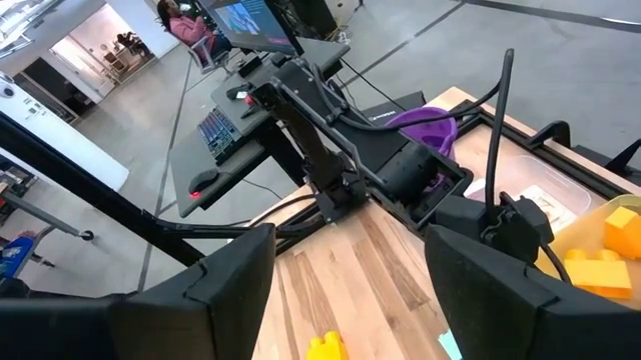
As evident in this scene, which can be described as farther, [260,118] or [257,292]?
[260,118]

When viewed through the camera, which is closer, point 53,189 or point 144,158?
point 144,158

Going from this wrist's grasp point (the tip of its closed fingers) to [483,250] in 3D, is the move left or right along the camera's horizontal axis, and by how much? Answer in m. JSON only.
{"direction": "right", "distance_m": 0.032}

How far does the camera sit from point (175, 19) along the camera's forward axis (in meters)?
4.204

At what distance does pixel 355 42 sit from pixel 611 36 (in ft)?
7.695

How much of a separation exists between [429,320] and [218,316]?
0.545 metres

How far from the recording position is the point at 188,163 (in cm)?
128.5

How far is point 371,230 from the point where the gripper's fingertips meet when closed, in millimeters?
616

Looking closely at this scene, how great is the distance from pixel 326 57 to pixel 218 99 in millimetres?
525

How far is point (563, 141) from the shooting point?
2.017 ft

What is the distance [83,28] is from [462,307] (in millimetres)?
7062

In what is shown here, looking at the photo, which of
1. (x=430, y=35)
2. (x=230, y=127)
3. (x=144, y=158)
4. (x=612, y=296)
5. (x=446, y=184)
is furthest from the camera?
(x=144, y=158)

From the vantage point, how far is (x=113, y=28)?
5539 mm

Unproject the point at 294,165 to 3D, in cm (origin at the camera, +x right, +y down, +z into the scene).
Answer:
(-9.3, -5.8, 117.9)

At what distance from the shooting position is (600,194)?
1.664ft

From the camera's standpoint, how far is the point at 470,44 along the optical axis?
256.0cm

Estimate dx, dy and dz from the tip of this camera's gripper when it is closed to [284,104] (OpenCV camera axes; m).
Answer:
(-0.064, -0.133, 0.375)

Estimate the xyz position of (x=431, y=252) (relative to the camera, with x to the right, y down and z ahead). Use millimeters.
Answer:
(35, 22, 101)

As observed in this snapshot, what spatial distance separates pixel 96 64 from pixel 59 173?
637.6 centimetres

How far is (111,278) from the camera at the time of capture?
2936 millimetres

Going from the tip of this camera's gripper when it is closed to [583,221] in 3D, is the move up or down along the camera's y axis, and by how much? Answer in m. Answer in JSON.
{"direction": "down", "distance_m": 0.037}

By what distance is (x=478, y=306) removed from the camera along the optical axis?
76 millimetres

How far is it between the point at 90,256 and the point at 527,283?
4287mm

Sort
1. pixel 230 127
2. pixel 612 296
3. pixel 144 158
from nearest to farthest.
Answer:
pixel 612 296
pixel 230 127
pixel 144 158

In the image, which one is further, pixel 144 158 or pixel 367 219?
pixel 144 158

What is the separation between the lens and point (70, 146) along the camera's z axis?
148.53 inches

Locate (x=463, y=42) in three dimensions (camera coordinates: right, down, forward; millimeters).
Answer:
(1161, -1134, 2629)
